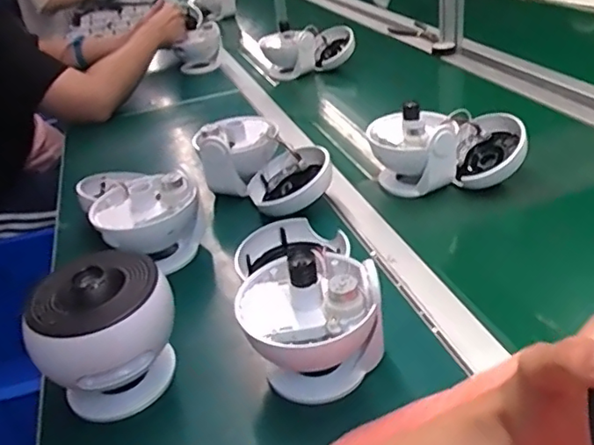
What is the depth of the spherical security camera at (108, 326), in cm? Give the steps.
Edges: (99, 251), (99, 422)
Real size ~ 14.6 cm
Size in the image = 422 - 251 = 171 px
Focal length ~ 570 px
Distance = focal length * real size / size in the image = 570 * 14.6 / 171 = 48.7 cm
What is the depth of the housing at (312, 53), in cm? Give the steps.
Edges: (263, 55), (355, 36)
Real size ~ 20.5 cm
Size in the image = sqrt((355 - 263)**2 + (55 - 36)**2) = 94 px
Distance = focal length * real size / size in the image = 570 * 20.5 / 94 = 124.3 cm
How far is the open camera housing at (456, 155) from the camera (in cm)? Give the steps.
Edges: (372, 153), (527, 132)
Real size ~ 20.9 cm
Size in the image = sqrt((527 - 372)**2 + (153 - 132)**2) = 156 px
Distance = focal length * real size / size in the image = 570 * 20.9 / 156 = 76.4 cm
